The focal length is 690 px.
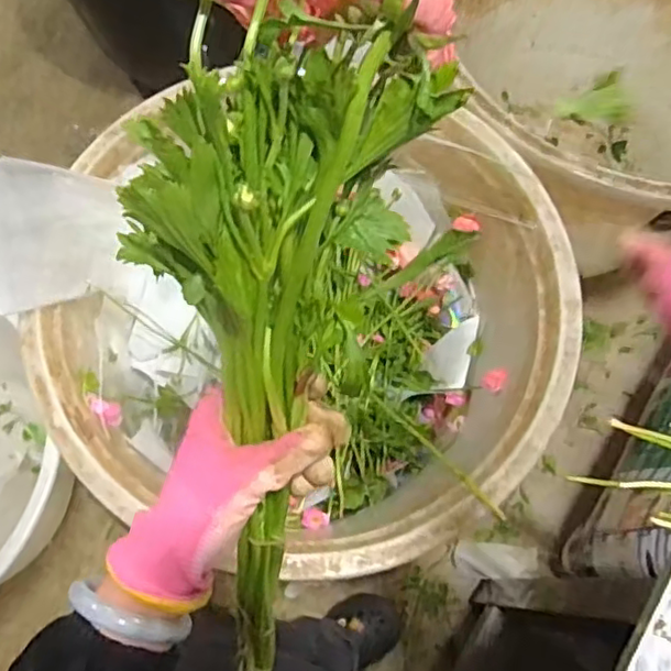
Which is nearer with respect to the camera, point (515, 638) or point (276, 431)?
point (276, 431)

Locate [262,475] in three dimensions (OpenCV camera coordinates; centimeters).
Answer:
(-3.8, 7.1, 35.2)

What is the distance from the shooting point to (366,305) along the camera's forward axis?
47.48 inches

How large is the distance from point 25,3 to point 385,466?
1.581 meters

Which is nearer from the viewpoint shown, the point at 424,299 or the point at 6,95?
the point at 424,299

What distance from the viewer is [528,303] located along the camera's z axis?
1.019 m

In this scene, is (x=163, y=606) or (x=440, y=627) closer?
(x=163, y=606)

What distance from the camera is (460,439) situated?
3.653ft

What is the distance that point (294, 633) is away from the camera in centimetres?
109.4

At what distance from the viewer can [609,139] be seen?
174.5 centimetres

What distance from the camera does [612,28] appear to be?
1.654 m

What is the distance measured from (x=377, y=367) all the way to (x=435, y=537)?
0.438 metres

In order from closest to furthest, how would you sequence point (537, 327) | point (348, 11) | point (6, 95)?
point (348, 11)
point (537, 327)
point (6, 95)

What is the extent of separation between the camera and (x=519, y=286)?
1042 millimetres

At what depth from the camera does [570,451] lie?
1445mm

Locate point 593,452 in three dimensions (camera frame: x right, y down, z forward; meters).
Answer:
(0.513, 0.232, 1.448)

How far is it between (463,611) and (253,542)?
105.9 cm

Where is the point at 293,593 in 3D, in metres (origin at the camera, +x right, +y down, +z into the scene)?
(-0.083, 0.482, 1.324)

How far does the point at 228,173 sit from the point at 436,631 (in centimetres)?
122.9

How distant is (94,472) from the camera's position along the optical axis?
2.737ft

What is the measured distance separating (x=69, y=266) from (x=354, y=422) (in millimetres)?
547

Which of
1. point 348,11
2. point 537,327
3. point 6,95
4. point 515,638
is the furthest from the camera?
point 6,95

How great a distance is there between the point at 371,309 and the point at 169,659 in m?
0.876
